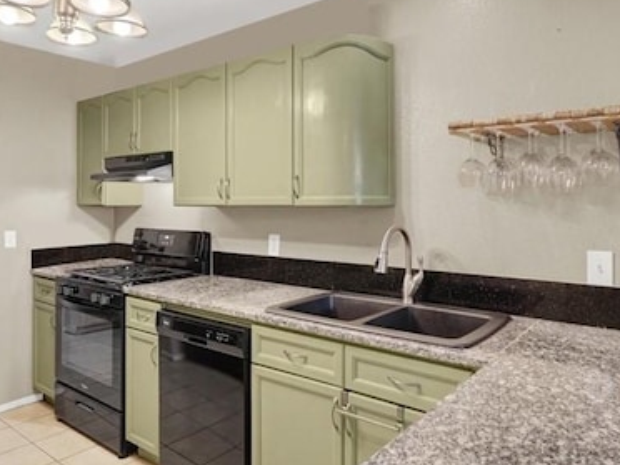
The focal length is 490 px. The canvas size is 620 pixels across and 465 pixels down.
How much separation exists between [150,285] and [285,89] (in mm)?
1264

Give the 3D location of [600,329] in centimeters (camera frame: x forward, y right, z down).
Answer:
(185, 105, 34)

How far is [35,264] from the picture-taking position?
3342mm

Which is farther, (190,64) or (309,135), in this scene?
(190,64)

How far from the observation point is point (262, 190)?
2.46m

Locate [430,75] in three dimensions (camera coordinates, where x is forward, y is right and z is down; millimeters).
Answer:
(2209, 545, -718)

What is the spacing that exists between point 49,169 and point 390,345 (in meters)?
2.85

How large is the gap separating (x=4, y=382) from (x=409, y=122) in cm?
306

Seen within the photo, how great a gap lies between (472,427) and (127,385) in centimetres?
211

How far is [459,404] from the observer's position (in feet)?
3.86

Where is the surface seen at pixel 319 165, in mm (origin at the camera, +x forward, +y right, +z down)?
(2241, 38, -312)

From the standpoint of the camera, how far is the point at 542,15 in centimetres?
192

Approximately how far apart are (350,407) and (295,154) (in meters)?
1.14

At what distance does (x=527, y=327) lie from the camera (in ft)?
6.14

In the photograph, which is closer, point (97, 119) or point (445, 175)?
point (445, 175)

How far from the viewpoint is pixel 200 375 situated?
2.25 metres

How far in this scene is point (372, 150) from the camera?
87.5 inches

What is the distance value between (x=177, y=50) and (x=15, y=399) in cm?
261

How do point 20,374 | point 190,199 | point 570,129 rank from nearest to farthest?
point 570,129, point 190,199, point 20,374

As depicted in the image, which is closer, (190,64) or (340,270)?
(340,270)

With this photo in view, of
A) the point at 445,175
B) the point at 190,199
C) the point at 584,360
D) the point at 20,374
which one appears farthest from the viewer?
the point at 20,374

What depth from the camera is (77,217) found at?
3.58 m

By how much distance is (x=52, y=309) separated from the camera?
3189 millimetres
